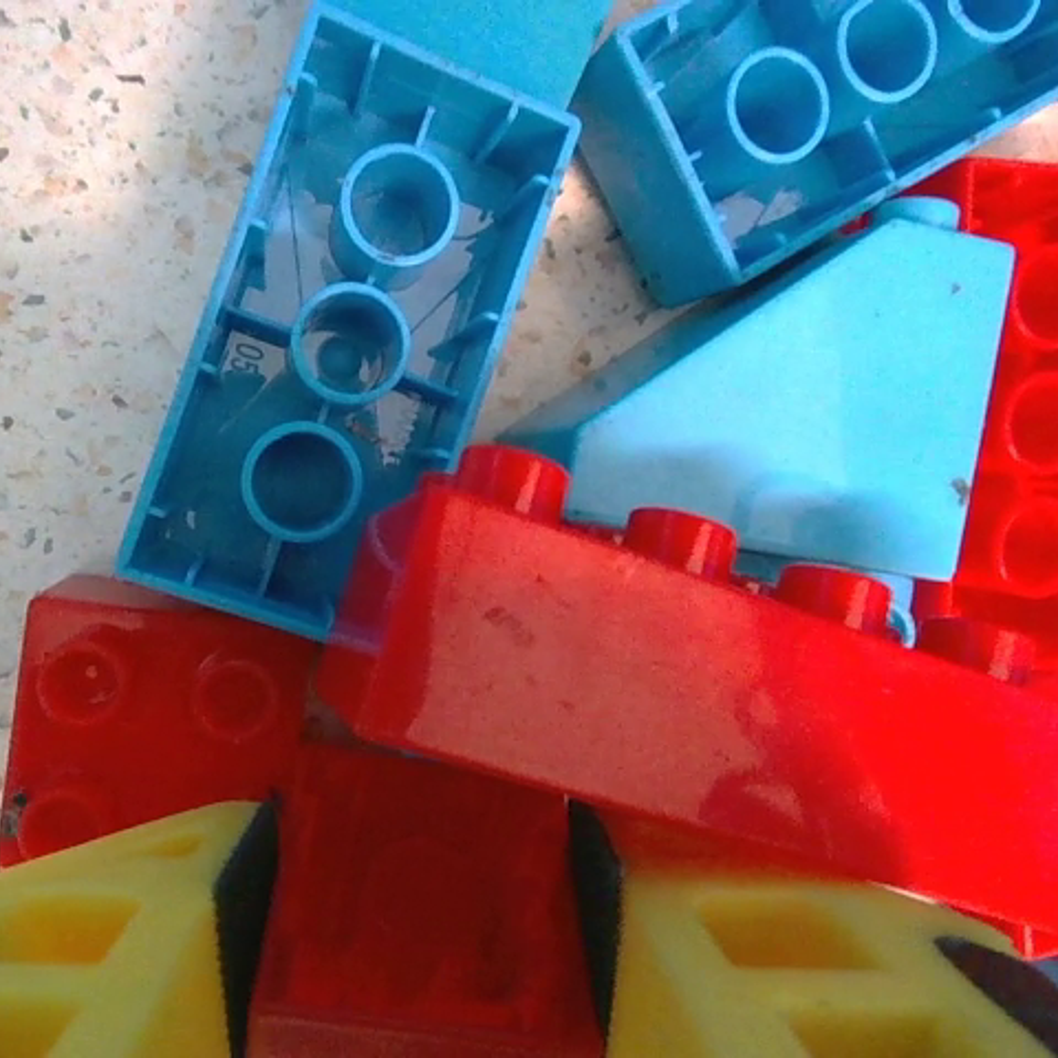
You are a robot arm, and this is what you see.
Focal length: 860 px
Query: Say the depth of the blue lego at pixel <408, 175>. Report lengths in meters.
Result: 0.096 metres
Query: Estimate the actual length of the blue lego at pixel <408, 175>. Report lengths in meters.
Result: 0.063 metres
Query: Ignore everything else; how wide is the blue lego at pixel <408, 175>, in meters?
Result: 0.031 metres
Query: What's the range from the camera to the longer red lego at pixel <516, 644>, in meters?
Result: 0.064 metres
